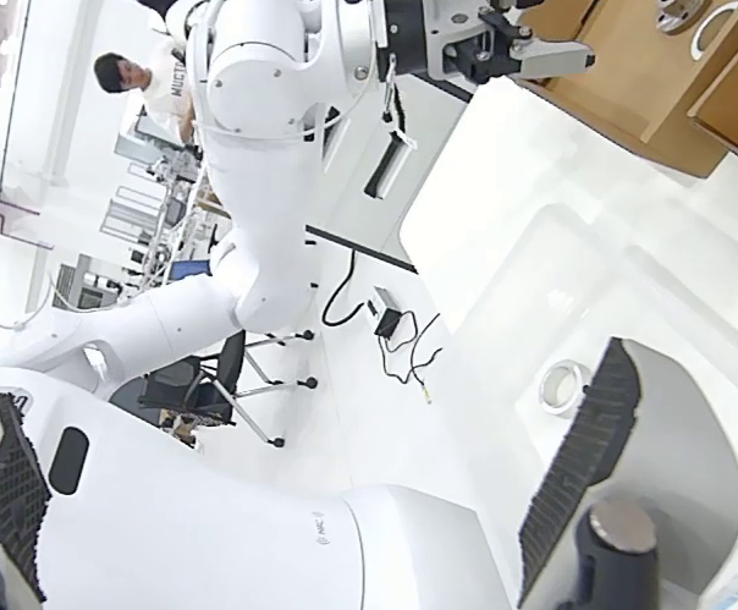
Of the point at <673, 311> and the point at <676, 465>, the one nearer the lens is the point at <676, 465>.
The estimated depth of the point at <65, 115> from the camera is 583 centimetres.
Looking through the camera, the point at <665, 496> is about 8 centimetres away.
